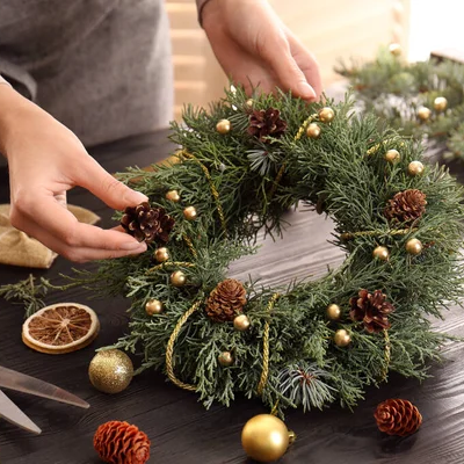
what is distance of the evergreen wreath near <303, 314> to the camera
[a] 92.0 cm [b] 58.2 cm
[a] 92.0 cm
Distance of the dried orange slice near <60, 328> from the lens?
[a] 99.8 cm [b] 54.9 cm [c] 30.2 cm
[a] 99.8 cm
Work out whether the spot at <166, 371> or the burlap ribbon is the more distant one.
[a] the spot at <166, 371> [b] the burlap ribbon
[b] the burlap ribbon
